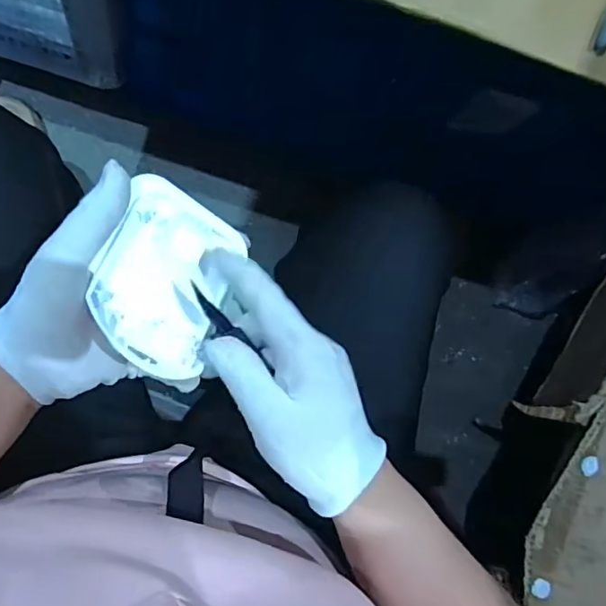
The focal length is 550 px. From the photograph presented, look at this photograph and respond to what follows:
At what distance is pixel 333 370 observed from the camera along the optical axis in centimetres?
29.3

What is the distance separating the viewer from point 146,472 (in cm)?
36.6

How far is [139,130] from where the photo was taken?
0.857 metres

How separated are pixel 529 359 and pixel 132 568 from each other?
884 millimetres

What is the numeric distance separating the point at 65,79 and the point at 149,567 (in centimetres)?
81.9

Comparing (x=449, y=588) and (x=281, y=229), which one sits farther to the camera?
(x=281, y=229)

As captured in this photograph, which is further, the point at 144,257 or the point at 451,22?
the point at 451,22

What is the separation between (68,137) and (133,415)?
582mm

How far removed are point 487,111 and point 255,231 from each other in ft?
1.248

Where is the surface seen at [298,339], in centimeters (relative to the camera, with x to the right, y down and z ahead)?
(-0.5, 2.0, 29.4)

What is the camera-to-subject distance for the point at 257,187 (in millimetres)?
890

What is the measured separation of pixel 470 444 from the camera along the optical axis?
992 millimetres

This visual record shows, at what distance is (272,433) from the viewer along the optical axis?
0.956ft

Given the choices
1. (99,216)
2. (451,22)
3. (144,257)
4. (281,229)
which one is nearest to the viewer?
(99,216)

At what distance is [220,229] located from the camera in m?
0.336

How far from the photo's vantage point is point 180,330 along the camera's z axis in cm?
32.4

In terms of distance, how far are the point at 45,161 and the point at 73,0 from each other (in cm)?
32.6

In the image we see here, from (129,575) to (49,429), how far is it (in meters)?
0.196

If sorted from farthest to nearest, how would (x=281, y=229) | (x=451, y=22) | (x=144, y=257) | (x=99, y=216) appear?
(x=281, y=229), (x=451, y=22), (x=144, y=257), (x=99, y=216)

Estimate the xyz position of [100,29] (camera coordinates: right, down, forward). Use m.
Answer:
(-0.268, -0.353, 0.705)

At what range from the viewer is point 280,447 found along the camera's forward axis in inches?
11.44

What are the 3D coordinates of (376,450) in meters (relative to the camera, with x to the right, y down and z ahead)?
(0.036, 0.081, 0.301)
